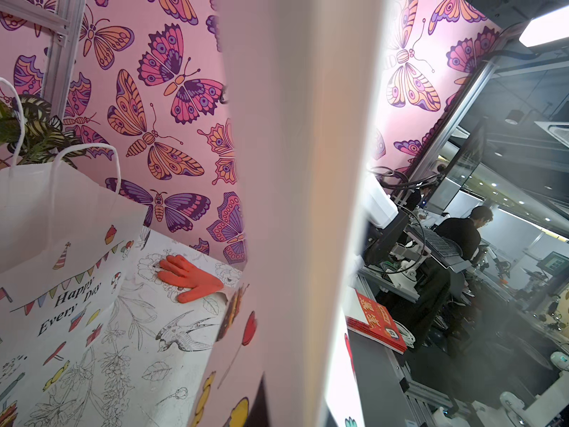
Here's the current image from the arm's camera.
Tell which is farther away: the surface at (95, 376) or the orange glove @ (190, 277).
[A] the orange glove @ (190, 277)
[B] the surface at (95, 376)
A
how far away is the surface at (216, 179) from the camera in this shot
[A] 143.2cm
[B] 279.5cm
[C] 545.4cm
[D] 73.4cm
D
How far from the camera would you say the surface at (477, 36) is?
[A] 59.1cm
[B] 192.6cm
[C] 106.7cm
A
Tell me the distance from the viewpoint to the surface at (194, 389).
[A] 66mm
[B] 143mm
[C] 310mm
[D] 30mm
A
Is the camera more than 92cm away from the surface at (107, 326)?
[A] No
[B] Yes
A
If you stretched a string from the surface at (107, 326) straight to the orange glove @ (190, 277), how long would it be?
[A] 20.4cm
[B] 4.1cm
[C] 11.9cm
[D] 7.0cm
A
